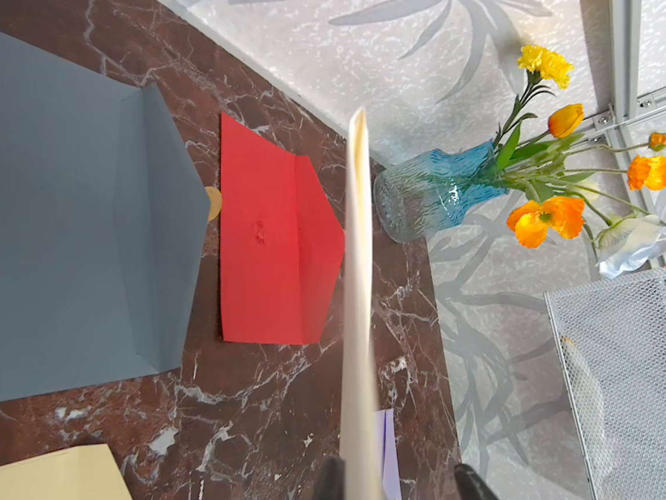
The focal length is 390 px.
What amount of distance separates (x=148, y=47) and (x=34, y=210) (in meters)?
0.183

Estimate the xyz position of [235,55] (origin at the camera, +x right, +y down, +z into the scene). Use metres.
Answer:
(-0.117, -0.221, 0.483)

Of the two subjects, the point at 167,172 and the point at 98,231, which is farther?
the point at 167,172

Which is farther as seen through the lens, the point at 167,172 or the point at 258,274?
the point at 258,274

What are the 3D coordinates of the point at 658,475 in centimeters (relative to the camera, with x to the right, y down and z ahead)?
(50.3, 32.6, 56.8)

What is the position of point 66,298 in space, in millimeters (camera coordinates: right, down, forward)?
(-172, 30, 258)

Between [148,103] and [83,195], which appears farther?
[148,103]

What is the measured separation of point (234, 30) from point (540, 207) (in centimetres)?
39.8

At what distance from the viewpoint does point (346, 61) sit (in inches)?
21.22

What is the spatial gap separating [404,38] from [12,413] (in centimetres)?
52.9

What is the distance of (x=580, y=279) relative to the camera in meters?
0.695

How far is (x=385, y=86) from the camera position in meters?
0.589

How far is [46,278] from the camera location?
25.3cm

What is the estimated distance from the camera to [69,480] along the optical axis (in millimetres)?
235

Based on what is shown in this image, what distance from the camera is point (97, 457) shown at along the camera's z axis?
24.4 cm

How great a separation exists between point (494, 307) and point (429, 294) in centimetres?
14.9

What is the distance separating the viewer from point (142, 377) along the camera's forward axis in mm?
284

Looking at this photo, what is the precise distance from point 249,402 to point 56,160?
0.759 ft

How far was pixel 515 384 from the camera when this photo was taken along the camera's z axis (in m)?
0.729

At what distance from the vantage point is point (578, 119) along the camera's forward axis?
1.536 feet

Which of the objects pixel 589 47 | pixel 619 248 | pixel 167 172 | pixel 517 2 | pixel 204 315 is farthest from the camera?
pixel 589 47

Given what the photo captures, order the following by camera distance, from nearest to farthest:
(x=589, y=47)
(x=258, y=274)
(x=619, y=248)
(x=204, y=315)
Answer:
(x=204, y=315) < (x=258, y=274) < (x=619, y=248) < (x=589, y=47)

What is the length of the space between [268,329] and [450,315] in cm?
54.8
